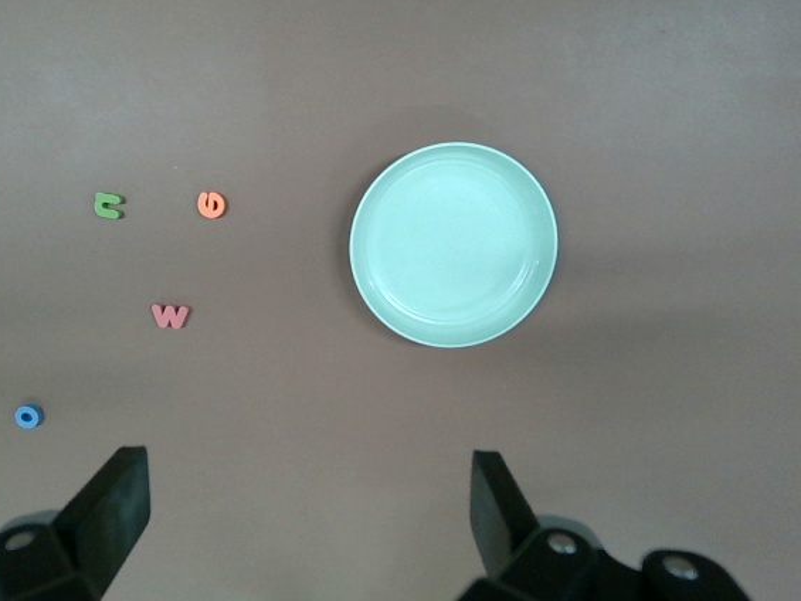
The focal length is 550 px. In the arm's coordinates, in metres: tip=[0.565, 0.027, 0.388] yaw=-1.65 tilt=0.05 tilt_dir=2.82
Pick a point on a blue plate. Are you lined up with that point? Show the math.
Blue plate: pixel (452, 233)
Spot straight below the gripper: (340, 260)
Offset right in the image: about 0.110 m
Offset up in the image: about 0.027 m
Image right, in the arm's axes = (cos(yaw), sin(yaw)) = (cos(-1.65), sin(-1.65)) = (-0.079, -0.997)
Image up, in the arm's axes = (-sin(yaw), cos(yaw)) = (0.997, -0.079)
Move = offset right * image right + offset up * image up = 0.110 * (-0.079, -0.997) + 0.027 * (0.997, -0.079) = (0.018, -0.112) m
Goal = tip + move = (0.565, 0.027) + (0.018, -0.112) = (0.583, -0.085) m
Length of the move = sqrt(0.018^2 + (-0.112)^2) = 0.113 m
Lined up (within 0.02 m)? 0.113 >= 0.02, so no
